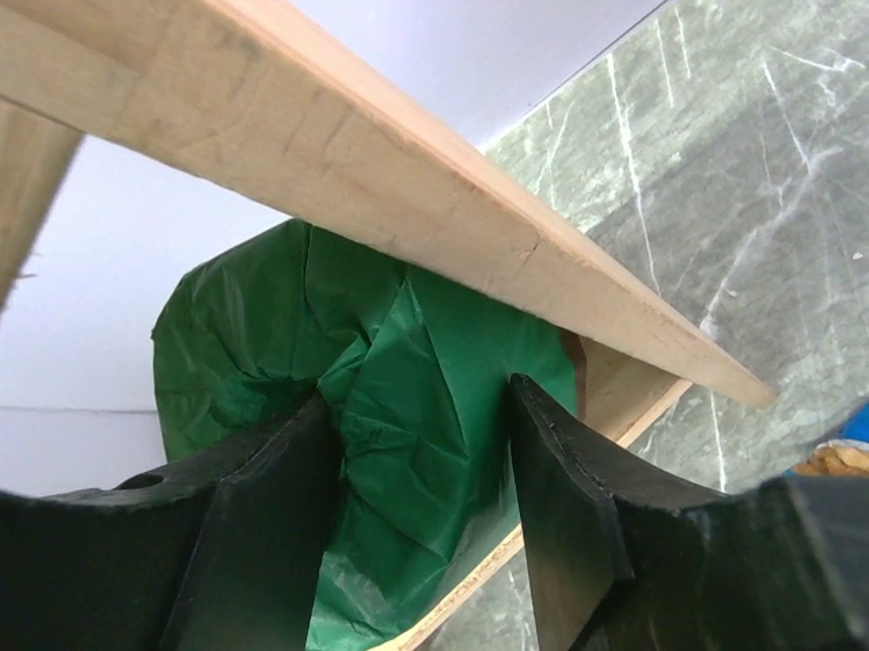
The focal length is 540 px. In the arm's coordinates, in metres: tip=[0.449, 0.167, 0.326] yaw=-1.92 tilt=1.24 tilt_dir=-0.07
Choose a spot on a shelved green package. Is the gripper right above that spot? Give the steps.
Shelved green package: at (409, 353)
Where the gripper would land: (425, 388)
Error right in the image ≈ 0.018 m, ignoring height (the point only appears left of the landing spot because of the viewpoint)
Error up in the image ≈ 0.003 m
Image right, in the arm's axes = (cos(yaw), sin(yaw)) = (cos(-1.92), sin(-1.92)) = (-0.342, -0.940)
Image up, in the arm's axes = (-sin(yaw), cos(yaw)) = (0.940, -0.342)
Move = error right × image right + error up × image up = 0.018 × (-0.342, -0.940) + 0.003 × (0.940, -0.342) = (-0.003, -0.018) m
Goal = tip + move = (0.449, 0.167) + (-0.003, -0.018) = (0.446, 0.149) m
Distance to move = √((-0.003)² + (-0.018)²) = 0.018 m
Lined up (within 0.02 m)? 0.018 < 0.02, so yes
